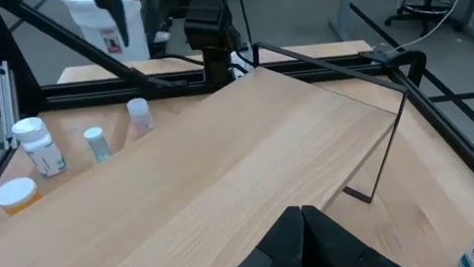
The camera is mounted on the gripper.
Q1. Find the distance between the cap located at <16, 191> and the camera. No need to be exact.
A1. 15 inches

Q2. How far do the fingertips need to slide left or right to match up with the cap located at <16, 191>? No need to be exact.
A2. 12 inches left

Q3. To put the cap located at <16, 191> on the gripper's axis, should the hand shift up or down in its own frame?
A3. down

